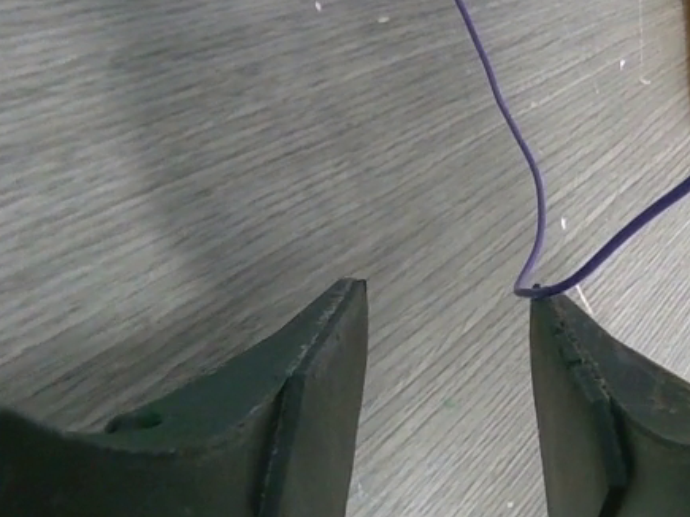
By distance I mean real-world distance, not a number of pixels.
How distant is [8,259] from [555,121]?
17.3 centimetres

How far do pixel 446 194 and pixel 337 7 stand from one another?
5.9 centimetres

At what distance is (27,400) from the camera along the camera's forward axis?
0.129 meters

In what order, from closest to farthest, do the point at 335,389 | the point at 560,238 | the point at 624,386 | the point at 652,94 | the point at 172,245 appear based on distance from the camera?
the point at 624,386 → the point at 335,389 → the point at 172,245 → the point at 560,238 → the point at 652,94

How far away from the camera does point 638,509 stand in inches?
2.68

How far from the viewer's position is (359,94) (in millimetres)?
181

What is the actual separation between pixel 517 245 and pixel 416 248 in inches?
1.68

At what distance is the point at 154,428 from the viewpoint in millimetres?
78

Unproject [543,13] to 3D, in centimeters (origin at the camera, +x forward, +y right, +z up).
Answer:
(23.6, 7.2, 8.9)

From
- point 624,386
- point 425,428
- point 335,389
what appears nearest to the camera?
point 624,386

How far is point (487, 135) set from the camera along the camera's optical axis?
0.209 meters

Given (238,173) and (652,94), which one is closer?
(238,173)

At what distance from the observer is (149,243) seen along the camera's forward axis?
0.474ft

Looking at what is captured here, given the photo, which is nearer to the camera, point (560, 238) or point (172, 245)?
point (172, 245)

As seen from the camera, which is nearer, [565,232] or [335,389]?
[335,389]

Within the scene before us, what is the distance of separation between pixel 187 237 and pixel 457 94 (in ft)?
0.316

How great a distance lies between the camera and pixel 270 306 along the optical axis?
0.518 feet

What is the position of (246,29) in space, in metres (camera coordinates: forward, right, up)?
(0.164, -0.023, 0.054)

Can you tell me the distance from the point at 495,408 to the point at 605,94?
13.5 centimetres

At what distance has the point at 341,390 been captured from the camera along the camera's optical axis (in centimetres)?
13.5

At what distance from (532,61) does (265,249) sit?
0.413ft

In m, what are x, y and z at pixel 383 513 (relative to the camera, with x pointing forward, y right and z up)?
(0.168, 0.010, -0.061)

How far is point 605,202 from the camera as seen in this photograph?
0.795 ft
